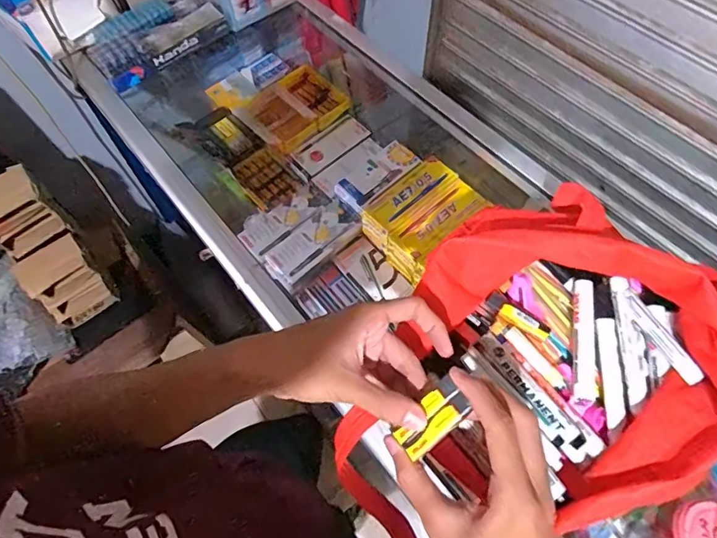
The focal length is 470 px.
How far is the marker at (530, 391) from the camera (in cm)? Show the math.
Opposite edges: (479, 340), (594, 458)
Physical size across the view ≈ 14.1 cm
Apparent size = √((594 − 479)² + (458 − 340)²) = 165 px
Depth = focal length × physical size ÷ apparent size = 470 × 14.1 ÷ 165 = 40.2 cm
